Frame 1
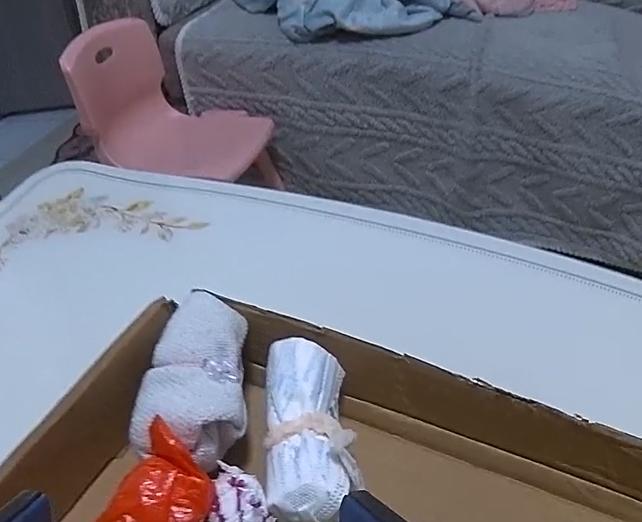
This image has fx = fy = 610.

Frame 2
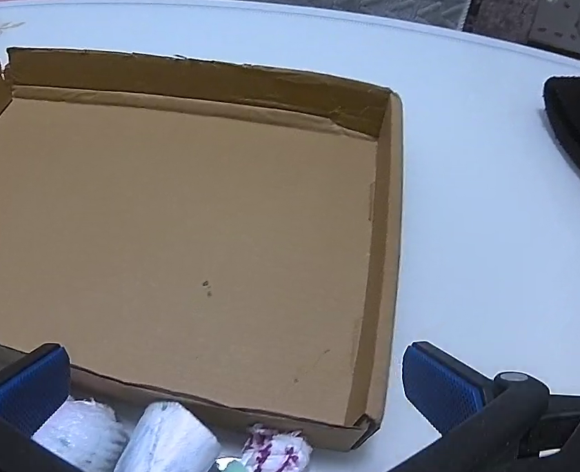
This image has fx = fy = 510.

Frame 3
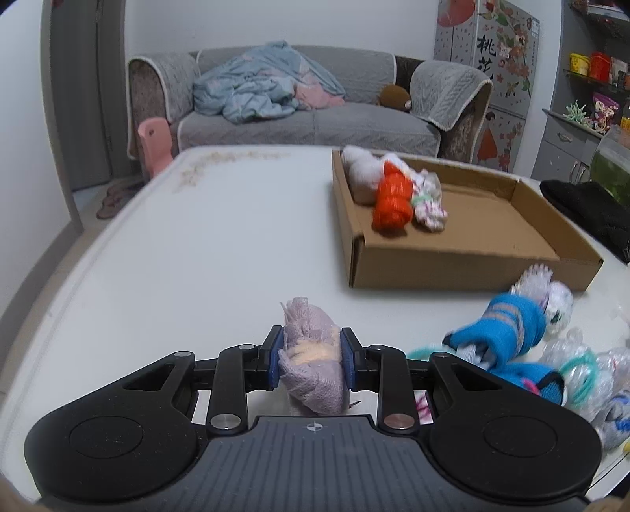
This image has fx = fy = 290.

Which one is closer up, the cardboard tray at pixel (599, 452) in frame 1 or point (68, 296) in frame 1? Depth-wise, of the cardboard tray at pixel (599, 452) in frame 1 and point (68, 296) in frame 1, the nearer is the cardboard tray at pixel (599, 452) in frame 1.
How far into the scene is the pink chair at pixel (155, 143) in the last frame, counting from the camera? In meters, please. The range from the camera to the pink chair at pixel (155, 143) in the last frame is 0.934 m.
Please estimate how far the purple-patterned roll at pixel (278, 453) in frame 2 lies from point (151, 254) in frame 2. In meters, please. Going straight from the purple-patterned roll at pixel (278, 453) in frame 2 to point (151, 254) in frame 2 covers 0.148 m.
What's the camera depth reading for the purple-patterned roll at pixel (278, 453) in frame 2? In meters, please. The purple-patterned roll at pixel (278, 453) in frame 2 has a depth from the camera of 0.201 m.
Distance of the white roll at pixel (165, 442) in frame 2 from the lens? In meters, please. The white roll at pixel (165, 442) in frame 2 is at a depth of 0.193 m.
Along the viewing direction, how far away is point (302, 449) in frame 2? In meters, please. From the lens, point (302, 449) in frame 2 is about 0.206 m away.
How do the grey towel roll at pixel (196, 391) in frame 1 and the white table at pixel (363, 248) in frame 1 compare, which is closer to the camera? Of the grey towel roll at pixel (196, 391) in frame 1 and the white table at pixel (363, 248) in frame 1, the lower depth value goes to the grey towel roll.
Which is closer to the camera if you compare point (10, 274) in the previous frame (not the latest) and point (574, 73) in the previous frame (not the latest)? For point (10, 274) in the previous frame (not the latest) versus point (574, 73) in the previous frame (not the latest), closer to the camera is point (10, 274) in the previous frame (not the latest).
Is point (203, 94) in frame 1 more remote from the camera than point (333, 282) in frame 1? yes
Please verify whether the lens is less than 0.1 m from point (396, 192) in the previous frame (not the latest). no
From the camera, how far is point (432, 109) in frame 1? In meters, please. The camera sees point (432, 109) in frame 1 at a depth of 1.058 m.
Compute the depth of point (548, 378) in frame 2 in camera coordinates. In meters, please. Looking through the camera, point (548, 378) in frame 2 is about 0.265 m away.
